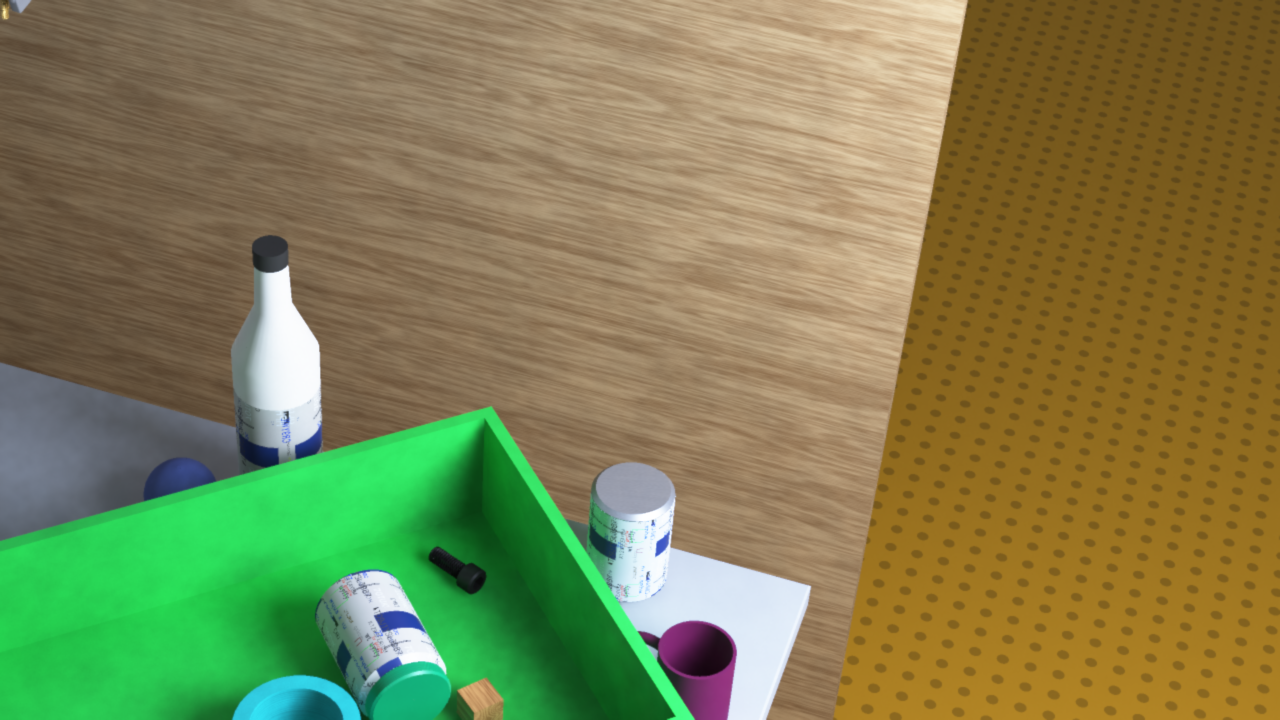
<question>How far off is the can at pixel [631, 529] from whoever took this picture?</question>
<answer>About 1.95 m.</answer>
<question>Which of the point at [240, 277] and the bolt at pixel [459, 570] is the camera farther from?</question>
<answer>The point at [240, 277].</answer>
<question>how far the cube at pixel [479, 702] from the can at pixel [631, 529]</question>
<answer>About 0.20 m.</answer>
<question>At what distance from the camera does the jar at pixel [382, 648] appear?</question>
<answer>About 1.85 m.</answer>
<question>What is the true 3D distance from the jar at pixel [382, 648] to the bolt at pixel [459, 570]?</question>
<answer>About 0.17 m.</answer>
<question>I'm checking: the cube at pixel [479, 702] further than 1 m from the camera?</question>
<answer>Yes.</answer>
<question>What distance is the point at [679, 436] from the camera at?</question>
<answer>About 2.38 m.</answer>
